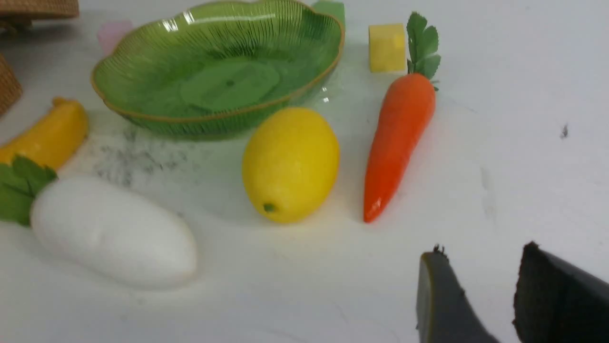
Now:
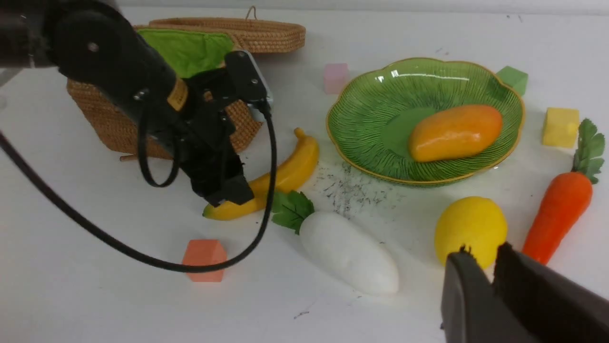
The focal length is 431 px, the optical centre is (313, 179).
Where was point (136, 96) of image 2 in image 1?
moved
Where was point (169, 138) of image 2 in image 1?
moved
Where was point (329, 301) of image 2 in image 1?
[85, 318]
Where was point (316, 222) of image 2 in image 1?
[51, 191]
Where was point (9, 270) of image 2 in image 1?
out of view
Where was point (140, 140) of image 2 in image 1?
moved
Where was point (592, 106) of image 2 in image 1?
hidden
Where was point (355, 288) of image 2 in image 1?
[125, 282]
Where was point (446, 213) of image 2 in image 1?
[253, 137]
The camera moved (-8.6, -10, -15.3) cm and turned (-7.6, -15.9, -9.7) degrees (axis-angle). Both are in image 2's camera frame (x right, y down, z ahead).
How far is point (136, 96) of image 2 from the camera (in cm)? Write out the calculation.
Same point in image 1: it moved, so can't triangulate
Depth ≈ 33.9 cm
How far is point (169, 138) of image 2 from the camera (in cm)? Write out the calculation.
Same point in image 1: it moved, so can't triangulate
Depth ≈ 38.1 cm
